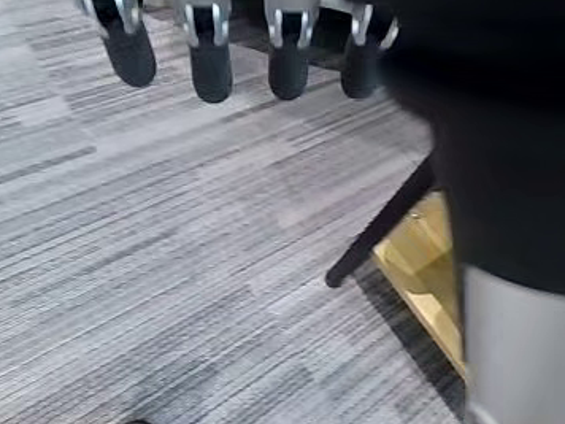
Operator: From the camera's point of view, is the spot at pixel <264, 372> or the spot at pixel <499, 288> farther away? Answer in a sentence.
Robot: The more distant is the spot at pixel <264, 372>.
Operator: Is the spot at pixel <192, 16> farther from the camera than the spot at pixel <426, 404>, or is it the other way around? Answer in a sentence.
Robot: I'd go with the spot at pixel <426, 404>.
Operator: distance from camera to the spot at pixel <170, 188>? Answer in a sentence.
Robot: It's roughly 712 mm from the lens.
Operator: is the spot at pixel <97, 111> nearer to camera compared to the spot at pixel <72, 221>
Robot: No
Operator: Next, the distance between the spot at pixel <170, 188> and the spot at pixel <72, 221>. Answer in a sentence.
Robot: That's roughly 143 mm.
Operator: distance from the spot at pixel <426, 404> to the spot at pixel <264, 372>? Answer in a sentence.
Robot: It's about 232 mm.
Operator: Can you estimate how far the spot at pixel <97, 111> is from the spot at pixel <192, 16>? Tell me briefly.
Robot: Just about 643 mm.
